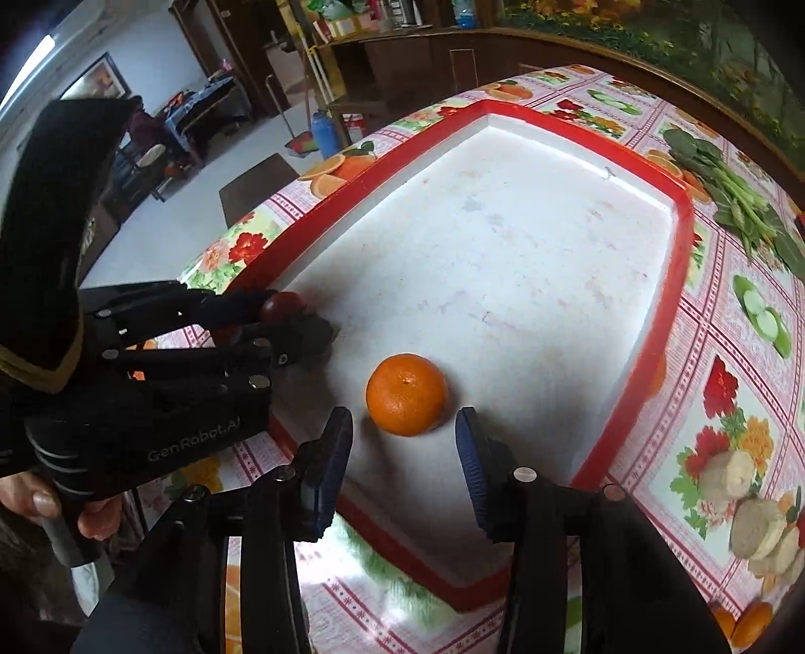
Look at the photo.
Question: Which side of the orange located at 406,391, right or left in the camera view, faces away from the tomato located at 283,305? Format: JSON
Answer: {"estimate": "right"}

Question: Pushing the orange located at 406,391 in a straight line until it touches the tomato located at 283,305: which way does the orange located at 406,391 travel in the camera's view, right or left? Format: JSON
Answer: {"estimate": "left"}

